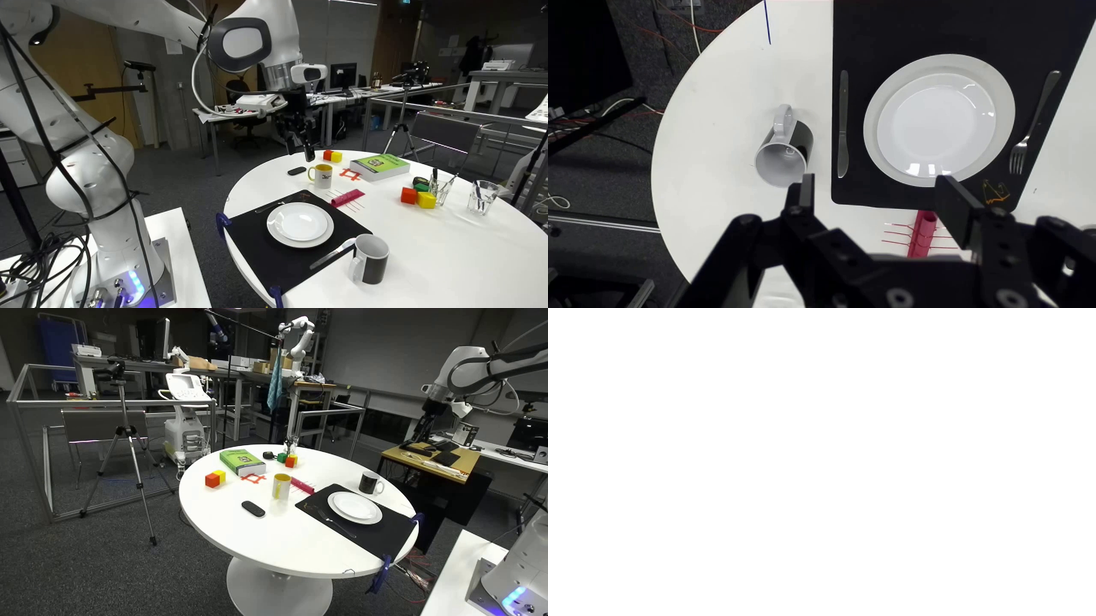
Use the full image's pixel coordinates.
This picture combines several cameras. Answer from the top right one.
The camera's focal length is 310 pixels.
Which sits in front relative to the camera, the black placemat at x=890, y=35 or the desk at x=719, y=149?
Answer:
black placemat
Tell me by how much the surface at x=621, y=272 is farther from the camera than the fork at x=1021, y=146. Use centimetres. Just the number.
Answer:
155.1
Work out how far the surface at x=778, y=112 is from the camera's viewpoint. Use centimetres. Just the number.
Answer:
49.2
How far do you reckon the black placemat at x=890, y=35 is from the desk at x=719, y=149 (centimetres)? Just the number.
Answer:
37.9
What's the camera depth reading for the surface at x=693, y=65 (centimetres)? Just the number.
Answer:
53.8
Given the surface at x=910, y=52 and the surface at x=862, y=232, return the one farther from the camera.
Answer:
surface at x=862, y=232
